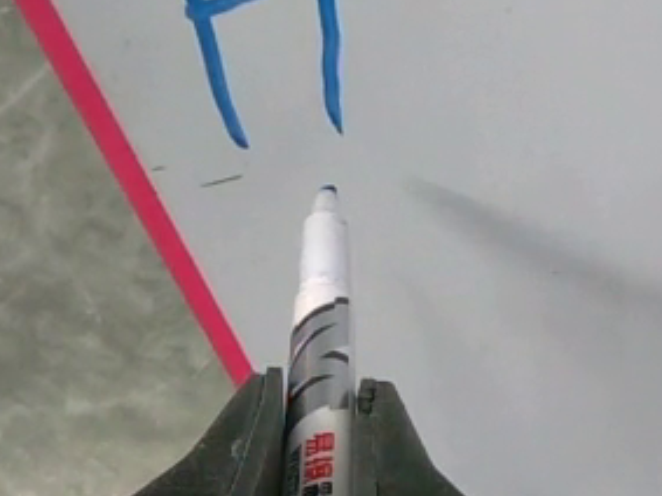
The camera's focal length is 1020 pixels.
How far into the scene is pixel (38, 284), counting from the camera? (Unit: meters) 0.388m
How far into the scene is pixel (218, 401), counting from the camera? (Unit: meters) 0.367m
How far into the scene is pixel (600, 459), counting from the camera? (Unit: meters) 0.275m
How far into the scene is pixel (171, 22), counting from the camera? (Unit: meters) 0.189m
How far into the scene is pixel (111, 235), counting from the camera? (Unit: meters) 0.385m
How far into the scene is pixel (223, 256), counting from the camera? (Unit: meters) 0.225m
